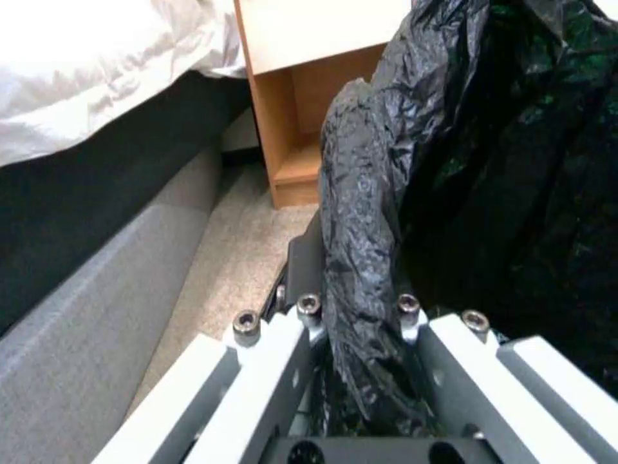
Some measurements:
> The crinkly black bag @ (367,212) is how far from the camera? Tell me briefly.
Roughly 10.7 centimeters from the viewpoint.
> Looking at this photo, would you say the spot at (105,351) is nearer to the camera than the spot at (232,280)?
yep
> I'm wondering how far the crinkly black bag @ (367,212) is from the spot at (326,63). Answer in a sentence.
It's about 99.7 centimeters.
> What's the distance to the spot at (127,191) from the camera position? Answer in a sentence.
It's roughly 51.4 centimeters from the lens.
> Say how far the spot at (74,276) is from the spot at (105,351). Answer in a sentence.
My estimate is 8.9 centimeters.
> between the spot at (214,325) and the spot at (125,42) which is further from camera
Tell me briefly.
The spot at (214,325).
